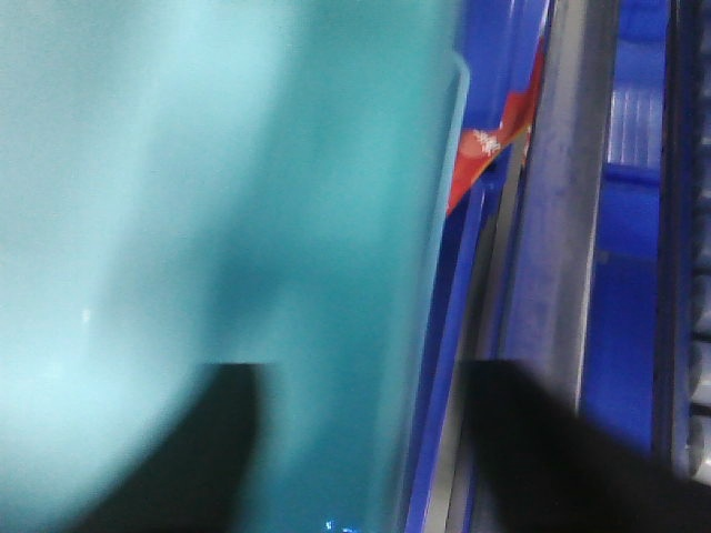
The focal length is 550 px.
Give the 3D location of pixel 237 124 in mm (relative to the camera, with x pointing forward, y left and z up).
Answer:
(228, 49, 52)

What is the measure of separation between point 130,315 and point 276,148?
0.286 ft

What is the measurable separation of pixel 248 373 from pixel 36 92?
0.174 meters

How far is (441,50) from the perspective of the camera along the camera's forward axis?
0.206 meters

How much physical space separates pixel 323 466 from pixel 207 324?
0.228ft

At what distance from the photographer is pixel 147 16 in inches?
9.08

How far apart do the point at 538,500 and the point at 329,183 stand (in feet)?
0.529

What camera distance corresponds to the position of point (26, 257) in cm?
20.9

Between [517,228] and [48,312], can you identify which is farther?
[517,228]

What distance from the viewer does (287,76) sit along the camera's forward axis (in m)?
0.231

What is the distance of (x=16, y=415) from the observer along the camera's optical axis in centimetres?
20.2

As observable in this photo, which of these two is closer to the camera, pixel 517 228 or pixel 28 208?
pixel 28 208

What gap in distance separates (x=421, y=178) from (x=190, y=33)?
115 mm

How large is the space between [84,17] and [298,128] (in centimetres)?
9.7

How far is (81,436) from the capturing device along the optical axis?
20.0 cm

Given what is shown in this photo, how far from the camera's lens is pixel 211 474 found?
8.2 centimetres

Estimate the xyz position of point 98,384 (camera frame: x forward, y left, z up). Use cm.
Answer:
(20.6, 9.6, -5.1)

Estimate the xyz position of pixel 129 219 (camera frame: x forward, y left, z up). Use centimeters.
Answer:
(21.7, 8.9, 1.2)

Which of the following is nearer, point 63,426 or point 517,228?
point 63,426

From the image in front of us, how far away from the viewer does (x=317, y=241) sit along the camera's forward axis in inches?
8.61

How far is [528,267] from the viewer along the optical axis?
268 mm
